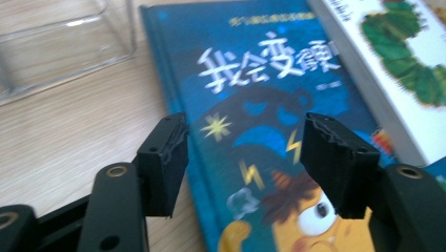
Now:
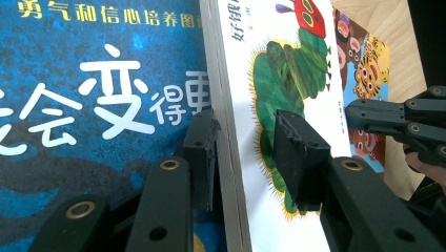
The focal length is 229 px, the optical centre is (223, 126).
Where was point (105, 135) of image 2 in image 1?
[279, 76]
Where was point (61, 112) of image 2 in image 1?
[257, 65]
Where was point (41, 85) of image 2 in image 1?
[246, 53]
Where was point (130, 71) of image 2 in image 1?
[283, 43]
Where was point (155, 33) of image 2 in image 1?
[288, 24]
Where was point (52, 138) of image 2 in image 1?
[256, 77]
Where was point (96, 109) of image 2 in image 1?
[271, 63]
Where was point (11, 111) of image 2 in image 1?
[238, 65]
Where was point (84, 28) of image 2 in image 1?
[257, 26]
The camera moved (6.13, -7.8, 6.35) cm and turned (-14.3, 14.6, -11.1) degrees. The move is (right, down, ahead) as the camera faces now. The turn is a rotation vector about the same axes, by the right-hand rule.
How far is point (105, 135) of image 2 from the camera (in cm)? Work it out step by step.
In image 1: (279, 76)
Lens distortion: small
Without the rotation = (279, 76) rotated by (14.3, -14.6, 11.1) degrees = (236, 21)
Parallax in x = 236 − 105 = 131 px
Pixels from centre = 236 − 223 = 13 px
Depth = (focal length × move right − pixels from centre × move ahead) ÷ parallax = (229 × 6.13 − 13 × 6.35) ÷ 131 = (1403.77 − 82.55) ÷ 131 = 1321.22 ÷ 131 = 10.1 cm
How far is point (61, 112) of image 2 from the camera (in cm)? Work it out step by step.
In image 1: (257, 65)
Lens distortion: small
Without the rotation = (257, 65) rotated by (14.3, -14.6, 11.1) degrees = (217, 2)
Parallax in x = 217 − 61 = 156 px
Pixels from centre = 217 − 223 = -6 px
Depth = (focal length × move right − pixels from centre × move ahead) ÷ parallax = (229 × 6.13 − (-6) × 6.35) ÷ 156 = (1403.77 − (-38.1)) ÷ 156 = 1441.87 ÷ 156 = 9.2 cm
